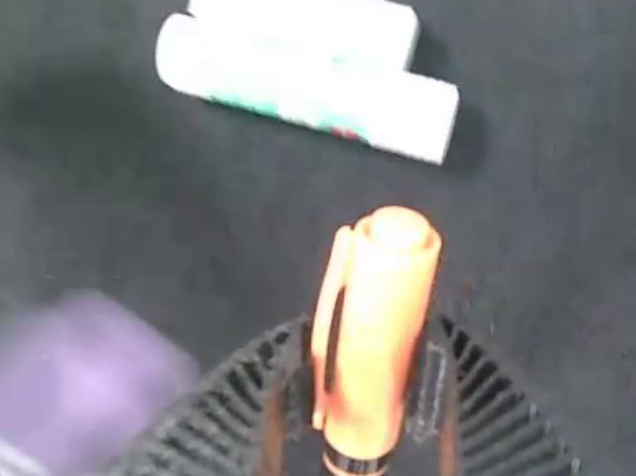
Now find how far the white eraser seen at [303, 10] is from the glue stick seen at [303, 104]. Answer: 0.028 m
